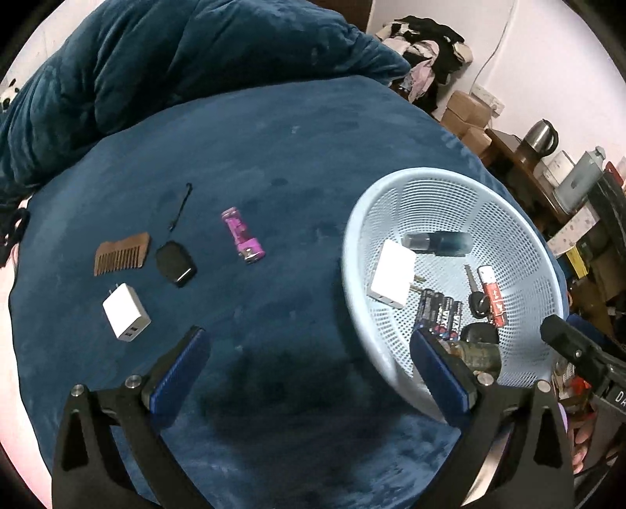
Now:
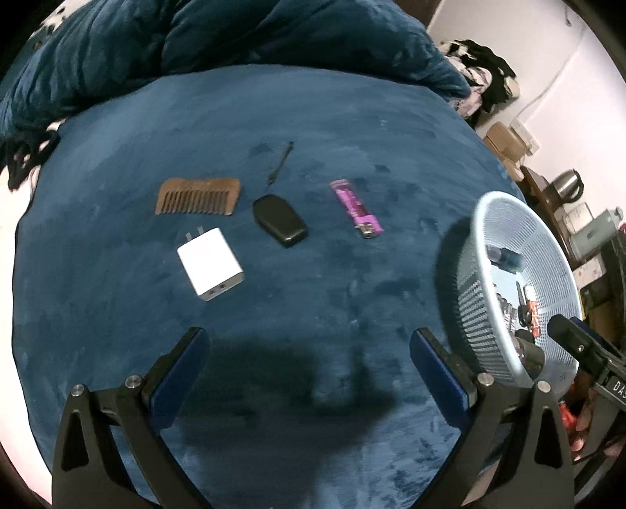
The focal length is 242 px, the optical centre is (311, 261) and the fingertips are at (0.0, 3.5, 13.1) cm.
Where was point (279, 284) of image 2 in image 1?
[175, 322]
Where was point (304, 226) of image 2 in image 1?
[193, 265]
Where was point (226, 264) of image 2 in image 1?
[131, 311]
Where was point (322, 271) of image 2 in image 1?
[208, 304]
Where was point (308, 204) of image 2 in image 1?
[200, 242]
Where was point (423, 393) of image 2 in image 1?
[312, 417]
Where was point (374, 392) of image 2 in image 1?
[258, 415]
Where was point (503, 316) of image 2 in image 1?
[434, 315]
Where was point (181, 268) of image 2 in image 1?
[107, 319]
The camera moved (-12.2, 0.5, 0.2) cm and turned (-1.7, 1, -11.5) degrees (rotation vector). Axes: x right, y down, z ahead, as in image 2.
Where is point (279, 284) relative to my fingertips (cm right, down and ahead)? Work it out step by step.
Same point in image 1: (175, 322)
Lens distortion: too large to triangulate
Estimated depth ≈ 20.7 cm
Right of the camera = (x - centre x) * depth / focal length = (279 - 311) * 20.7 / 242 = -2.7 cm
Down from the camera = (y - centre y) * depth / focal length = (284 - 261) * 20.7 / 242 = 2.0 cm
From the fingertips = (right, down, depth) - fingertips = (-2.7, 2.0, 20.7) - (0.0, 3.5, 13.1) = (-2.7, -1.5, 7.6) cm
Between the fingers? no
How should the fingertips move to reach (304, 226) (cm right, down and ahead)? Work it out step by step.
Same point in image 1: (193, 265)
Lens distortion: too large to triangulate
Estimated depth ≈ 22.9 cm
Right of the camera = (x - centre x) * depth / focal length = (304 - 311) * 22.9 / 242 = -0.7 cm
Down from the camera = (y - centre y) * depth / focal length = (226 - 261) * 22.9 / 242 = -3.3 cm
From the fingertips = (right, down, depth) - fingertips = (-0.7, -3.3, 22.9) - (0.0, 3.5, 13.1) = (-0.7, -6.8, 9.8) cm
Between the fingers? no
